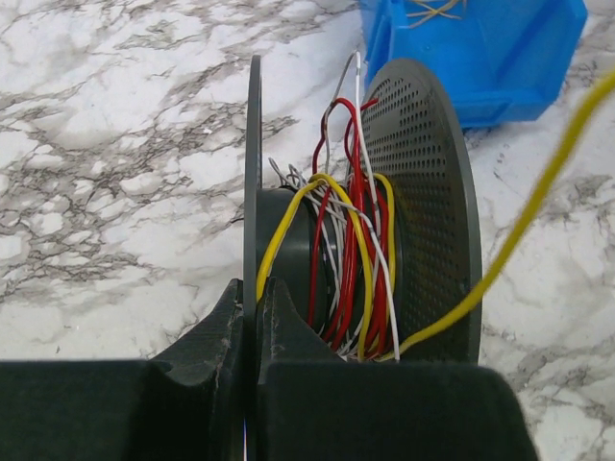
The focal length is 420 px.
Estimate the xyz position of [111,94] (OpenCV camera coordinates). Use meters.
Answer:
(-0.204, -0.142, 0.421)

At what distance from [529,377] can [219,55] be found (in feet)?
1.403

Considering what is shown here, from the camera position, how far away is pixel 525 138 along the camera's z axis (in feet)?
1.410

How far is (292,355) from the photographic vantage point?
0.080 m

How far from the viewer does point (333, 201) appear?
174 mm

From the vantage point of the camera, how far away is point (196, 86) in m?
0.430

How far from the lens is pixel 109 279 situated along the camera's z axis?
357mm

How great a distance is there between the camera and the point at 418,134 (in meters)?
0.159

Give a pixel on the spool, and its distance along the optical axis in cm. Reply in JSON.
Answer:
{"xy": [430, 192], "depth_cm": 14.7}

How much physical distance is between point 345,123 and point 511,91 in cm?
14.9

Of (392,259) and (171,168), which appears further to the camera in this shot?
(171,168)

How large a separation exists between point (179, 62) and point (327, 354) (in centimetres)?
43.6

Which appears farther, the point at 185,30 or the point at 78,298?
the point at 185,30

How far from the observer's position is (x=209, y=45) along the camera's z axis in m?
0.449

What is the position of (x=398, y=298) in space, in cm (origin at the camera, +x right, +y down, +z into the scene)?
(3.5, 2.7, 16.6)

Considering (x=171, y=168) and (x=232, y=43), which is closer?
(x=171, y=168)

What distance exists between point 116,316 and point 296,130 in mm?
243

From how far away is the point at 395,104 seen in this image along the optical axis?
7.04 inches
